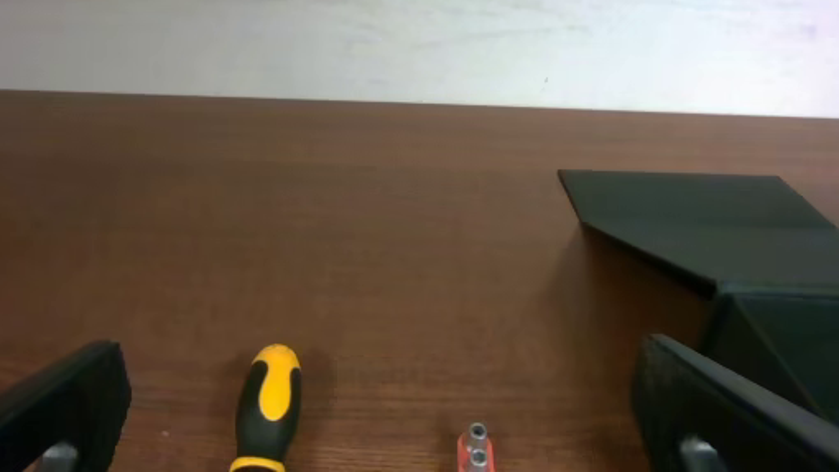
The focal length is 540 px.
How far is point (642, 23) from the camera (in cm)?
56.9
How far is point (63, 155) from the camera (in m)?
0.51
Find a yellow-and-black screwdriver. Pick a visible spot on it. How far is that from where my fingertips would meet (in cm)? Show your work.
Where the fingertips would meet: pixel (378, 366), depth: about 9.5 cm
Yellow-and-black screwdriver: pixel (270, 398), depth: about 24.8 cm
Forward = object depth - fingertip depth = 24.8 - 9.5 = 15.3 cm
Right of the fingertips: about -5.2 cm
Down from the fingertips: about 7.0 cm
Straight-line distance = sqrt(forward^2 + right^2 + down^2) = sqrt(15.3^2 + (-5.2)^2 + 7.0^2) = 17.6 cm
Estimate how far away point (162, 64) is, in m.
0.62
